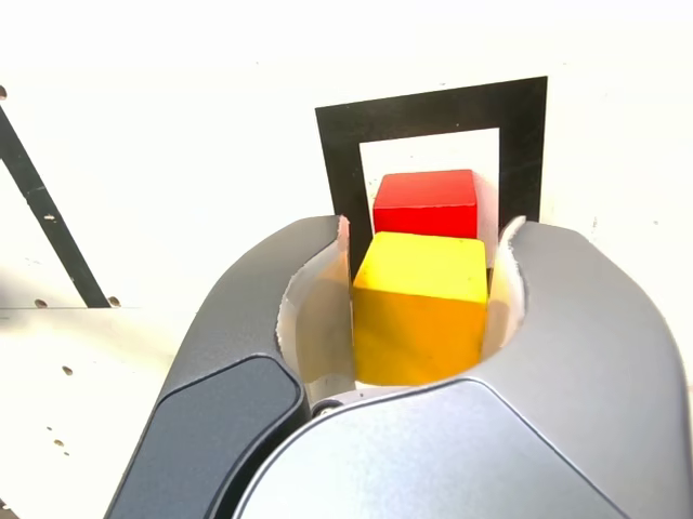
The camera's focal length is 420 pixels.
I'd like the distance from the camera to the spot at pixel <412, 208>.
16.3 centimeters
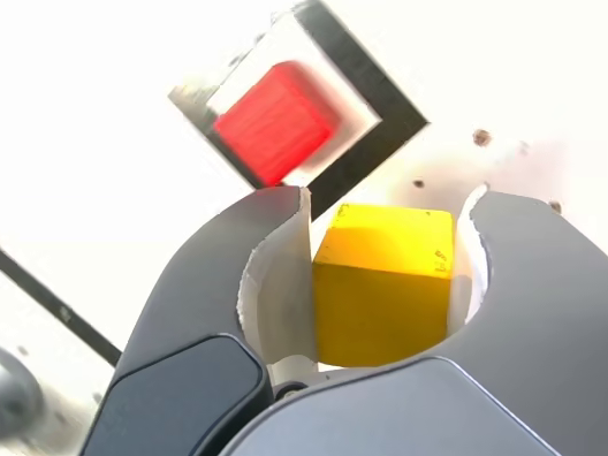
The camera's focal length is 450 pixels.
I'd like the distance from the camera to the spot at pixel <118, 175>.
27.4 centimeters
